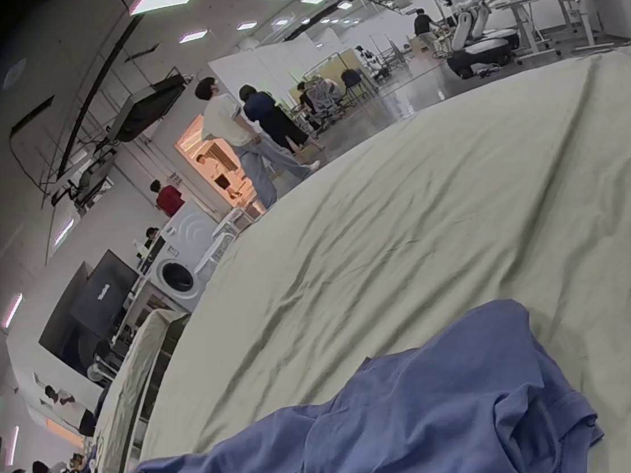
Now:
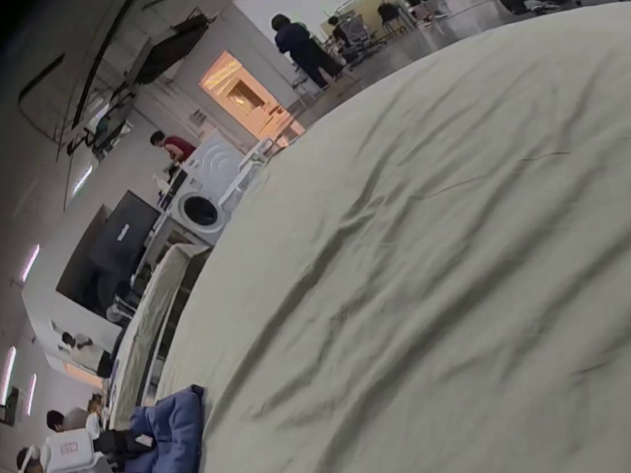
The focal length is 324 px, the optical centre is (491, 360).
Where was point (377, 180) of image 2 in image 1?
[307, 268]
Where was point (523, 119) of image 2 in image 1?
[400, 213]
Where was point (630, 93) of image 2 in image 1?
[477, 177]
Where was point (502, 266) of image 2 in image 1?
[362, 329]
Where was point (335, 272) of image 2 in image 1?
[275, 339]
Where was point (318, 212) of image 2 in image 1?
[269, 292]
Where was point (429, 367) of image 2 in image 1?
[318, 396]
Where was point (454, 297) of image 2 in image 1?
[335, 352]
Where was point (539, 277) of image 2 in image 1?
[379, 334]
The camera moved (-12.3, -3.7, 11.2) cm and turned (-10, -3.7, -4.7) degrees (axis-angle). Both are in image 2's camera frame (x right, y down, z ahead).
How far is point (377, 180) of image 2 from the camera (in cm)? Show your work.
In image 1: (307, 268)
Lens distortion: too large to triangulate
Estimated depth ~ 35.9 cm
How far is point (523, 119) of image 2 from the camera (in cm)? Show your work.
In image 1: (400, 213)
Lens distortion: too large to triangulate
Estimated depth ~ 29.5 cm
